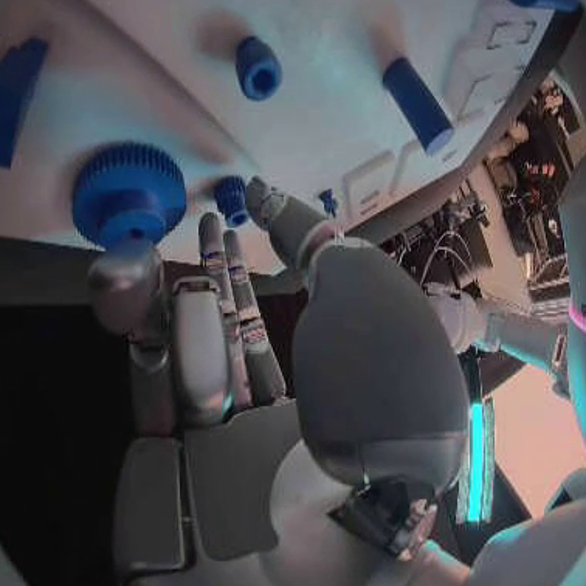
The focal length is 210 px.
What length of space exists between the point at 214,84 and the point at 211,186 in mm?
66

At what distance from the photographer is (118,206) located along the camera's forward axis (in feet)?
0.237

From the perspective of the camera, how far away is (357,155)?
0.500 feet

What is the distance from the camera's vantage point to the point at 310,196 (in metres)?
0.186

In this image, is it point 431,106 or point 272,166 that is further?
point 272,166

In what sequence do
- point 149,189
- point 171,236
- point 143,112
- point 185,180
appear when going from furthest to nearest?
point 171,236
point 185,180
point 149,189
point 143,112

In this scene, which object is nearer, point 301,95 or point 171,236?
point 301,95

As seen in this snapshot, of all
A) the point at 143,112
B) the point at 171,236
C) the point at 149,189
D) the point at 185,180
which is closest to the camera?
the point at 143,112

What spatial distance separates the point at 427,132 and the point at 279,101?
65 millimetres

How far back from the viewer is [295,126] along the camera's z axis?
0.098 meters

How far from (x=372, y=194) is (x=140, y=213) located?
228 mm

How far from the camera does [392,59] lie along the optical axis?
2.67 inches

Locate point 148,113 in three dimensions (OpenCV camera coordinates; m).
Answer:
(-0.059, -0.058, 0.061)

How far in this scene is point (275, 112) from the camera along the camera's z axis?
0.084 meters

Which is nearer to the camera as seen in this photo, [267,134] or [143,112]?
[143,112]

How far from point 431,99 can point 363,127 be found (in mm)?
61

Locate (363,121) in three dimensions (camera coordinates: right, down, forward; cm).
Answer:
(4.5, -8.7, 11.1)

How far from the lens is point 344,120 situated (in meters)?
0.105

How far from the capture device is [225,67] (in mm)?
54

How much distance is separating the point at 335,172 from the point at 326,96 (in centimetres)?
8.4

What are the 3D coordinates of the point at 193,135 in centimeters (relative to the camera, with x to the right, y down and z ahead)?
(-4.8, -6.0, 8.2)

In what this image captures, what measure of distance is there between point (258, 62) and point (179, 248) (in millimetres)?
147

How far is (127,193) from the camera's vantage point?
0.243 ft
